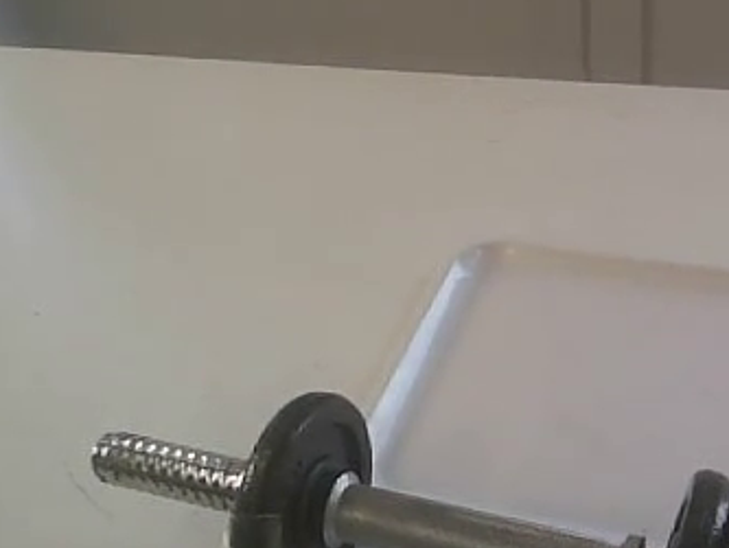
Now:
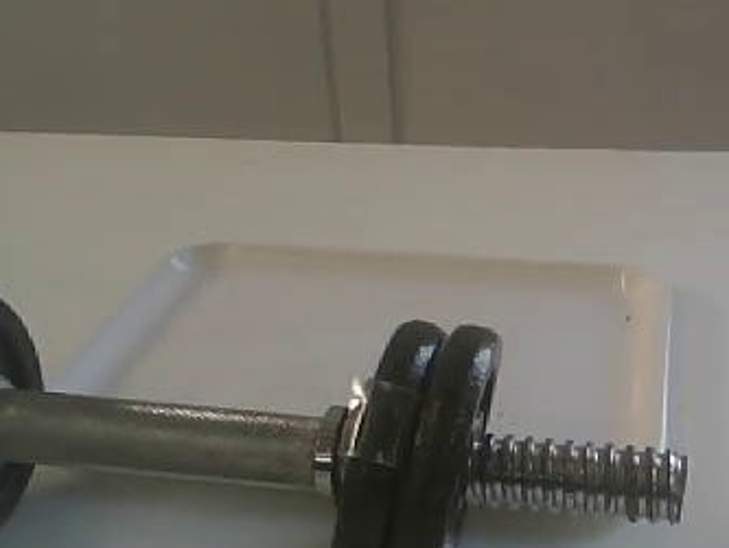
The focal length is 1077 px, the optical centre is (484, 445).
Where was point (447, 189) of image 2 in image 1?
[712, 163]
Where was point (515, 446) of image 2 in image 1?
out of view
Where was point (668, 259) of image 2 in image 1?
out of view
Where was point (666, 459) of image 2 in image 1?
out of view
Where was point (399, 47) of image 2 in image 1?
out of view
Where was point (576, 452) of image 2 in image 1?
out of view
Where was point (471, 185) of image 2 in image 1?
out of view
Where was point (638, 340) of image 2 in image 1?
out of view
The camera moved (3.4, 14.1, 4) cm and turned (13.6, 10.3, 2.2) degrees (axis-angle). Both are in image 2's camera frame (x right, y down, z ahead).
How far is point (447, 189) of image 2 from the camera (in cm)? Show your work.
Match in image 1: (712, 163)
Lens distortion: small
Corrected for the turn = (712, 163) rotated by (-13.6, -10.3, -2.2) degrees = (505, 424)
Parallax in y = 424 - 189 = 235 px
Pixels from centre = 424 - 445 = -21 px
Depth = (focal length * move down - pixels from centre * move ahead) / parallax = (1077 * 14.1 - (-21) * 4) / 235 = (15185.7 - (-84)) / 235 = 15269.7 / 235 = 65.0 cm
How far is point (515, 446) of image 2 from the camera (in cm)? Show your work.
Match in image 1: out of view, so can't triangulate
Depth by eye ~ 33.4 cm
